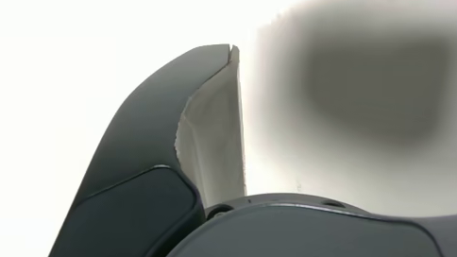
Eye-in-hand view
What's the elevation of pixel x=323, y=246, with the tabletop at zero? 17.5 centimeters.
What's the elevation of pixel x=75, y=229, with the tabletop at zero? 17.4 centimeters.
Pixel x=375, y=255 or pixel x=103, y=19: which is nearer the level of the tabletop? Pixel x=103, y=19.
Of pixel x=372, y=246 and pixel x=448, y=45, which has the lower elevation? Pixel x=448, y=45.
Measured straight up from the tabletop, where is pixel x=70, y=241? 17.6 centimeters.
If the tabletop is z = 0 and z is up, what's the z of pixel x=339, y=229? 17.2 centimeters.
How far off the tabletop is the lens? 21.8 centimeters.
